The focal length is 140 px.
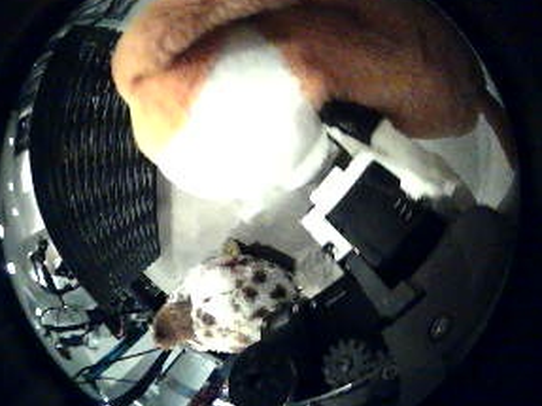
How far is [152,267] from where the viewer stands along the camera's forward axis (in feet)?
0.794

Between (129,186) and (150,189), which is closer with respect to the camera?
(129,186)

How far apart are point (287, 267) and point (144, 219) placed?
183mm

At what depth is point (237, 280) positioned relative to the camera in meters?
0.082

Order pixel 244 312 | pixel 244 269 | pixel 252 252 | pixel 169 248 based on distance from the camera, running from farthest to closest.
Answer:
pixel 169 248 → pixel 252 252 → pixel 244 269 → pixel 244 312

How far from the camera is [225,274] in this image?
8.0 centimetres

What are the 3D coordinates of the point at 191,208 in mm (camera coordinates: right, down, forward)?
(-83, 7, 136)

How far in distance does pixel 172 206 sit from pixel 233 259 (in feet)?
0.341

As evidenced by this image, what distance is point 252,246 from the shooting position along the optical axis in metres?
0.129

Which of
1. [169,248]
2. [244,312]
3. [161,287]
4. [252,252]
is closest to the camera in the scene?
[244,312]

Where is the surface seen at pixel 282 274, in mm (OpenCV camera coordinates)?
(9, 53, 100)

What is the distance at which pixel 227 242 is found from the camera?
13.3cm

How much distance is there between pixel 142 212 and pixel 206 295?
0.140m

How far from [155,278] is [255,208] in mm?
360

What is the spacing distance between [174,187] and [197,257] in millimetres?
93

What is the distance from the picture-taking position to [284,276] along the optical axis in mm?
100

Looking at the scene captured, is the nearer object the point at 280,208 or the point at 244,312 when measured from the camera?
the point at 244,312

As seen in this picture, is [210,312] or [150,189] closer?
[210,312]

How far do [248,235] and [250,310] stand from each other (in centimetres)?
6.7

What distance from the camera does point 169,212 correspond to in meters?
0.151

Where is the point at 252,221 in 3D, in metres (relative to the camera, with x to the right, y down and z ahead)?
(-0.016, 0.016, 0.120)

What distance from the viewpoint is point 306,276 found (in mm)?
125

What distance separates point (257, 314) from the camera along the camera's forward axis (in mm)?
68
